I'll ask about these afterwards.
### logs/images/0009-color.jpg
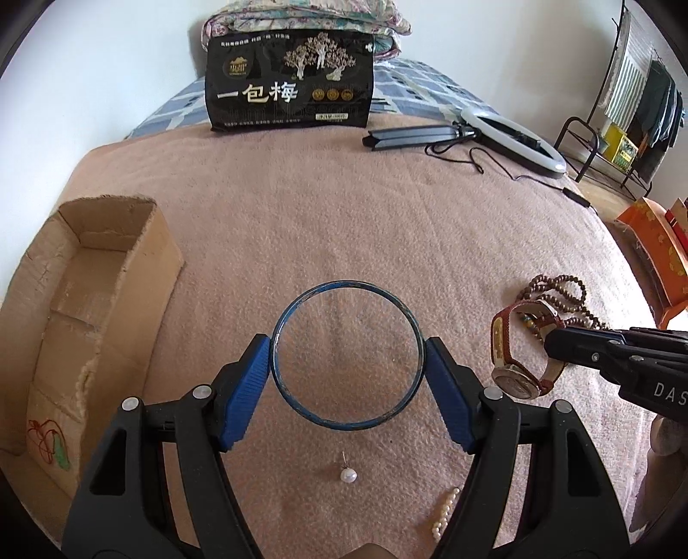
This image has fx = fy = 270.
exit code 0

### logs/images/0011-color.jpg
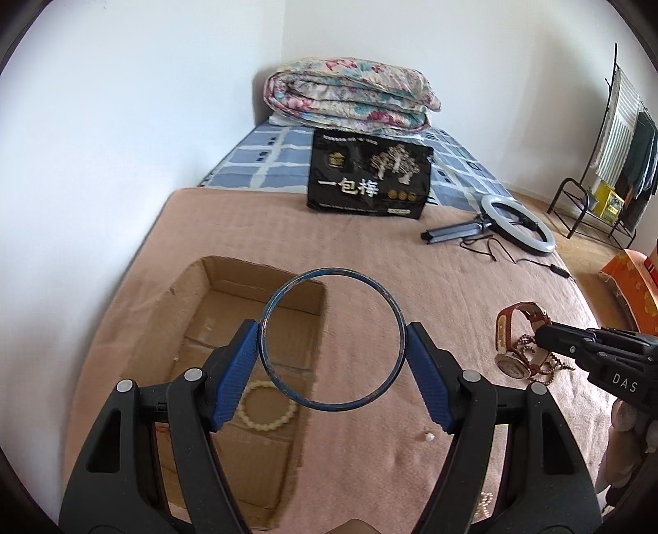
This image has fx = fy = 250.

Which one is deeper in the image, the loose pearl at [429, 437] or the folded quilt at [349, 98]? The folded quilt.
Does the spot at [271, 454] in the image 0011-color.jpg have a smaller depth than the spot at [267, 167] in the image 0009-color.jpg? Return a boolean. True
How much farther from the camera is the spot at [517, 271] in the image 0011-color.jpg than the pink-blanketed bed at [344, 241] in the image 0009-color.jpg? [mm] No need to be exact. 200 mm.
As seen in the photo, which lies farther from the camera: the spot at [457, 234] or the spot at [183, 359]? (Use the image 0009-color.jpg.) The spot at [457, 234].
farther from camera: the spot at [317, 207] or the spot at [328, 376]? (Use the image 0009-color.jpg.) The spot at [317, 207].
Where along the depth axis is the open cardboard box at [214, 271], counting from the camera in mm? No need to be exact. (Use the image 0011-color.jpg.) 296 mm.
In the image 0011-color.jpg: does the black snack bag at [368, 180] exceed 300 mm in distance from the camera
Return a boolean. True
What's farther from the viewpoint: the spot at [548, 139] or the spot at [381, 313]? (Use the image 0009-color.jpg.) The spot at [548, 139].
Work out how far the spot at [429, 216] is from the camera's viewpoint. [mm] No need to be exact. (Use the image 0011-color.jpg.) 507 mm.
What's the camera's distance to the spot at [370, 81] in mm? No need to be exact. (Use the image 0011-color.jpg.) 801 mm.
